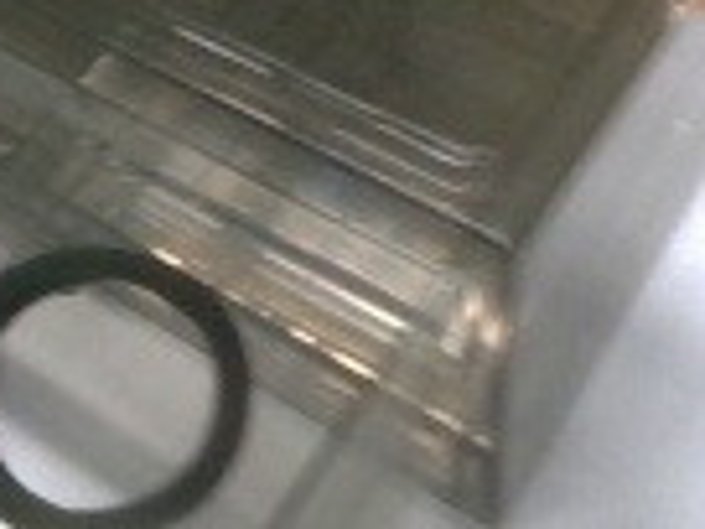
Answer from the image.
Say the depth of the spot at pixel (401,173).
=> approx. 0.154 meters
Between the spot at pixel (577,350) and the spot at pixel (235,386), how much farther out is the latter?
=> approx. 0.038 meters
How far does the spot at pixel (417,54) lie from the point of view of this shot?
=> approx. 0.197 meters
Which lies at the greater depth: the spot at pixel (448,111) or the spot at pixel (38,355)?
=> the spot at pixel (38,355)
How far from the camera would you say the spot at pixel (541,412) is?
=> approx. 0.208 meters
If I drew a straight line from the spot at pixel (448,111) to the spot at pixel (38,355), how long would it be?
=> approx. 0.122 meters
